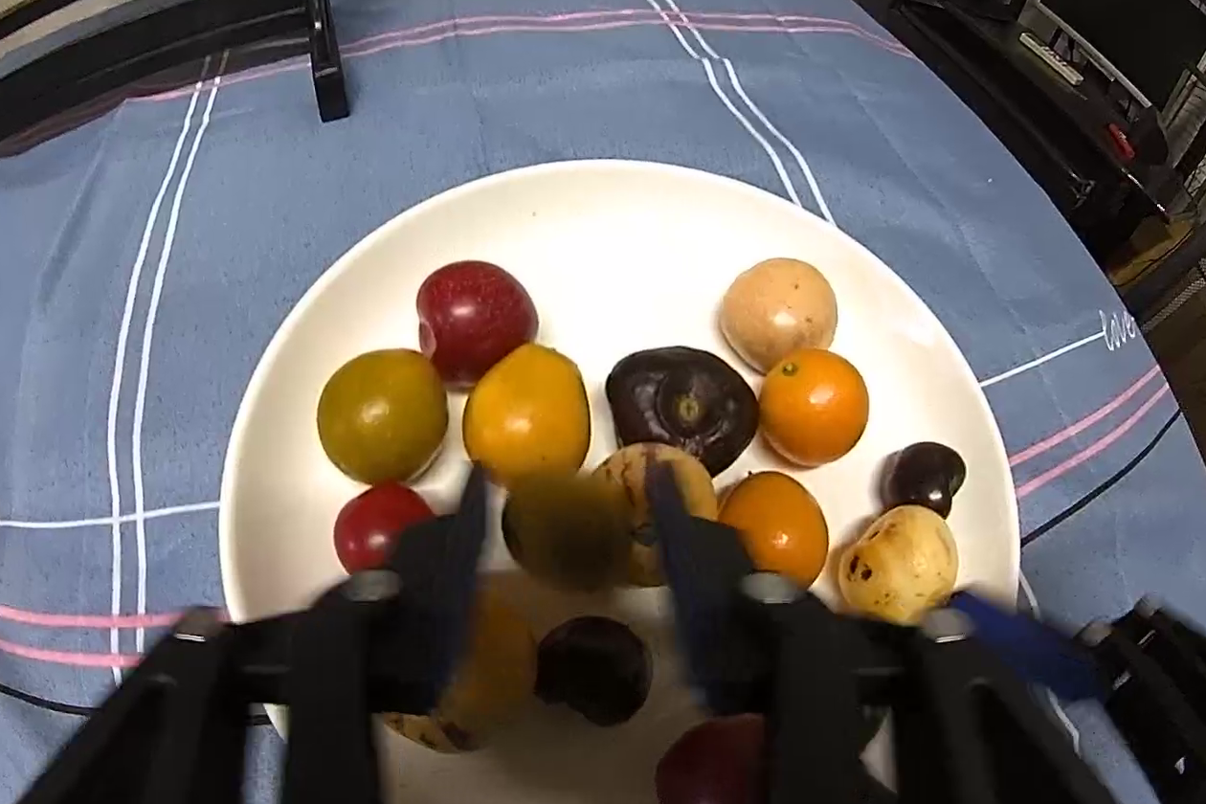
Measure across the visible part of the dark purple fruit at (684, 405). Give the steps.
Physical span ≈ 5.0 cm
Edges: (607, 379), (756, 429)
Span in the image = √((756 - 607)² + (429 - 379)²) = 157 px
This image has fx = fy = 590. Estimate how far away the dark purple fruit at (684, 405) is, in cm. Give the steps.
Depth = focal length × physical span / span in the image = 590 × 5.0 / 157 = 18.8 cm
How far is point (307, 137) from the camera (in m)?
0.281
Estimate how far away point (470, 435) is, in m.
0.158
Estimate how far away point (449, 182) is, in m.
0.258
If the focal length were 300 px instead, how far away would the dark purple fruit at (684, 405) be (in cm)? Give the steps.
Depth = focal length × physical span / span in the image = 300 × 5.0 / 157 = 9.6 cm
